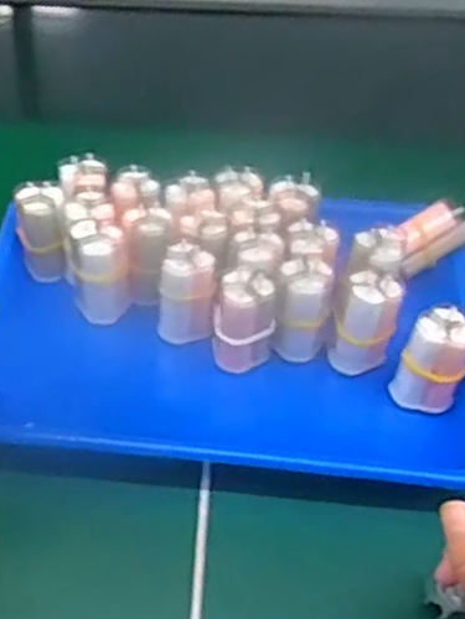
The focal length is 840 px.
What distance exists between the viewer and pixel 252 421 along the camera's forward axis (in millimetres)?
586

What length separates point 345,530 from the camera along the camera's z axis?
485 millimetres

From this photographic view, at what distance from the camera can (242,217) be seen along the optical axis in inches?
22.73

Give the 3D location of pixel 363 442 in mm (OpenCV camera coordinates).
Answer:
(87, 89, 563)

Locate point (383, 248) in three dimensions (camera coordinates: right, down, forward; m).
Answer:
(0.095, -0.037, 0.563)

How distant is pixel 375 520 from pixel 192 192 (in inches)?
10.06

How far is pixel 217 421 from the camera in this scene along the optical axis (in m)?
0.591

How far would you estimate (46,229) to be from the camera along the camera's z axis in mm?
585

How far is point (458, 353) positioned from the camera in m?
0.506

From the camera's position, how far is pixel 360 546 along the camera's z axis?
18.85 inches

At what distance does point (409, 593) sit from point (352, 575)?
34 mm

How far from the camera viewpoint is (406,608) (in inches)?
18.20

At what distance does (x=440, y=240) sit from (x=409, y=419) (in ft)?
0.422

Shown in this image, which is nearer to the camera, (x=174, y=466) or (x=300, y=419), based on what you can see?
(x=174, y=466)

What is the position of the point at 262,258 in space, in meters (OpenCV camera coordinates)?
(0.018, -0.031, 0.550)

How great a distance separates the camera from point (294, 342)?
1.830ft

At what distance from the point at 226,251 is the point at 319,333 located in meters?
0.081

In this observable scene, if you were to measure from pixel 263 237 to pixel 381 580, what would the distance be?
227 mm

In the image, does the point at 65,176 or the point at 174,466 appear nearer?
the point at 174,466

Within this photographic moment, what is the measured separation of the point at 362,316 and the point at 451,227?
112 millimetres
